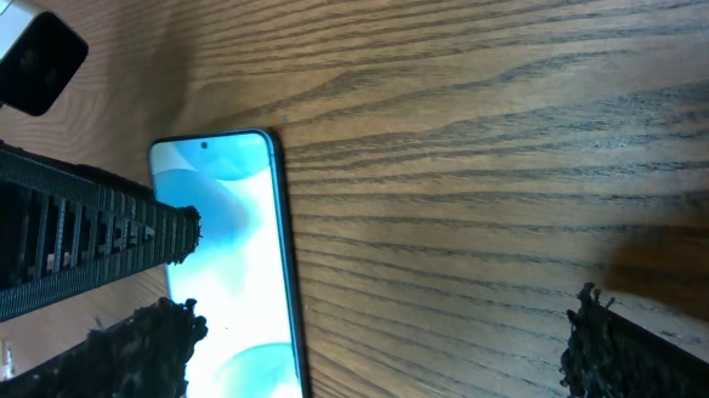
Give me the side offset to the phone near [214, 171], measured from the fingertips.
left 8.2 cm
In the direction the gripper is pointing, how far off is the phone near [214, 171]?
around 9.9 cm
